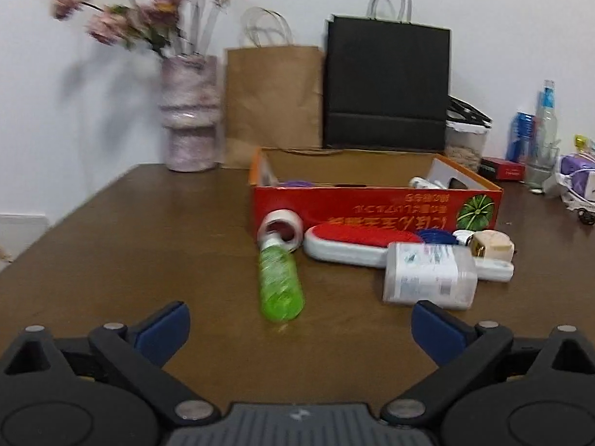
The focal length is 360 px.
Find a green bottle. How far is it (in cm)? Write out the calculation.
Location: (281, 283)
Endpoints: (258, 278), (298, 275)
Apparent size = √((298 − 258)² + (278 − 275)²) = 40 px
Real size ≈ 3.5 cm
Distance = focal length × real size ÷ apparent size = 360 × 3.5 ÷ 40 = 31.5 cm
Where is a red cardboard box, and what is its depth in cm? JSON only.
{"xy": [377, 207], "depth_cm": 42.6}
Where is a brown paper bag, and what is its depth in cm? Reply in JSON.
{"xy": [272, 105], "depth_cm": 72.6}
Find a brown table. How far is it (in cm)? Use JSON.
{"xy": [110, 256], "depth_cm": 38.4}
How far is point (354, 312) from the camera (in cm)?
30.9
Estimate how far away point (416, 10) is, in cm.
71.7
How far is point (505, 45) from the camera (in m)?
0.741
